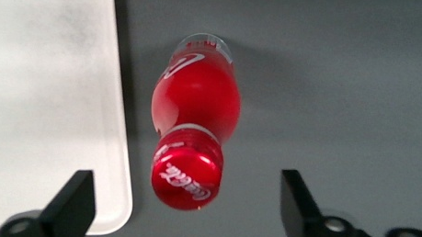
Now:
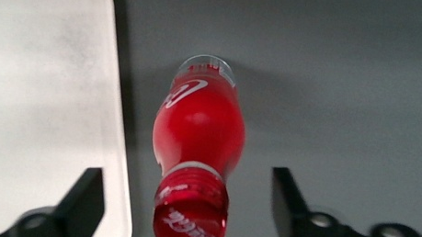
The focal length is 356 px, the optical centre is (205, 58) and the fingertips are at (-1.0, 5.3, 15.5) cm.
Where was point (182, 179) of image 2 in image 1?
[178, 137]
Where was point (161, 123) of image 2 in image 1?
[159, 92]
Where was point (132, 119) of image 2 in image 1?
[132, 97]
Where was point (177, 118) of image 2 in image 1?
[175, 87]
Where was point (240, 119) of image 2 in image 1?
[236, 91]
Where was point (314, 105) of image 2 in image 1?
[311, 84]
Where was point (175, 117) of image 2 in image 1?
[172, 86]
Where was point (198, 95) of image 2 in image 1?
[195, 66]
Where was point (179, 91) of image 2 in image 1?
[177, 63]
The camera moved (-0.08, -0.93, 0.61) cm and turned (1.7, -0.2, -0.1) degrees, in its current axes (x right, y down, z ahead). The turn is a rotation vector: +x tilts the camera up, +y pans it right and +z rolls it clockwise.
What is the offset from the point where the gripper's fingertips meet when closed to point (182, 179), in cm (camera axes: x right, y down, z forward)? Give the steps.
Match in image 1: (178, 137)
Lens distortion: small
Without the rotation = (178, 137) rotated by (-1.7, 0.2, 0.1) degrees = (179, 148)
Disparity in y = 148 - 179 = -31 px
Pixels from centre = 148 - 58 = 90 px
Depth = (focal length * move down - pixels from centre * move ahead) / disparity = (356 * (-0.93) - 90 * 0.61) / (-31) = (-331.08 - 54.9) / (-31) = -385.98 / (-31) = 12.5 cm
Right of the camera = (x - centre x) * depth / focal length = (182 - 205) * 12.5 / 356 = -0.8 cm
Down from the camera = (y - centre y) * depth / focal length = (179 - 58) * 12.5 / 356 = 4.2 cm
Offset = (right, down, depth) - fingertips = (-0.8, 4.2, 12.5) - (-1.0, 5.3, 15.5) = (0.2, -1.1, -3.0) cm
Between the fingers? maybe
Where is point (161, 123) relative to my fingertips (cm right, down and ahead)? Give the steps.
Match in image 1: (159, 92)
Lens distortion: small
Without the rotation = (159, 92) rotated by (-1.7, 0.2, 0.1) degrees = (160, 103)
Disparity in y = 103 - 123 = -20 px
Pixels from centre = 103 - 58 = 45 px
Depth = (focal length * move down - pixels from centre * move ahead) / disparity = (356 * (-0.93) - 45 * 0.61) / (-20) = (-331.08 - 27.45) / (-20) = -358.53 / (-20) = 17.9 cm
Right of the camera = (x - centre x) * depth / focal length = (161 - 205) * 17.9 / 356 = -2.2 cm
Down from the camera = (y - centre y) * depth / focal length = (123 - 58) * 17.9 / 356 = 3.3 cm
Offset = (right, down, depth) - fingertips = (-2.2, 3.3, 17.9) - (-1.0, 5.3, 15.5) = (-1.2, -2.0, 2.4) cm
Between the fingers? no
